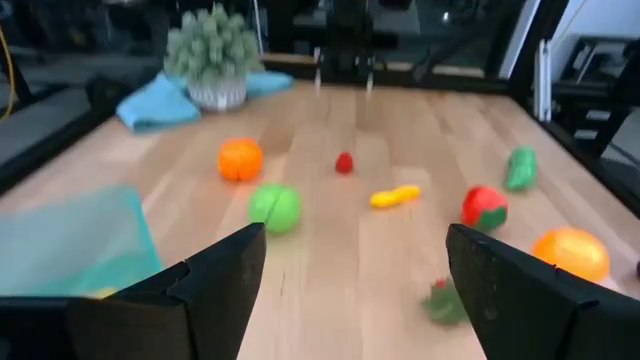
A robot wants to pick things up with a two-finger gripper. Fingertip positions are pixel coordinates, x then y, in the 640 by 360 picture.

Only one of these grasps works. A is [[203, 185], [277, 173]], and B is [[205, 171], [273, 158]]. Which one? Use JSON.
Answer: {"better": "B", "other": "slips"}

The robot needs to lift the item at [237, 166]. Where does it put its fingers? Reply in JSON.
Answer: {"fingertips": [[210, 173], [270, 160]]}

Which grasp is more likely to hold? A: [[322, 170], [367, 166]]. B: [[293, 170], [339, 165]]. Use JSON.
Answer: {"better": "A", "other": "finger_hits_object"}

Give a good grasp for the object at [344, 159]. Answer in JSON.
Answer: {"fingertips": [[330, 167], [358, 168]]}

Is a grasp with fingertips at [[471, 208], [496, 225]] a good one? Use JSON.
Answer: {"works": false, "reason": "too_narrow"}

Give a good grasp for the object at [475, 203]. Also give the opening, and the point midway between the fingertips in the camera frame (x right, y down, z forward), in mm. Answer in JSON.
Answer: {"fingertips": [[453, 201], [510, 237]], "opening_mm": 65, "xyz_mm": [163, 36, 334]}

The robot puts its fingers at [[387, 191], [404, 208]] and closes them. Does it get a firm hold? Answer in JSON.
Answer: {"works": true}

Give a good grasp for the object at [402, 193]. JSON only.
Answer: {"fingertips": [[362, 208], [423, 189]]}

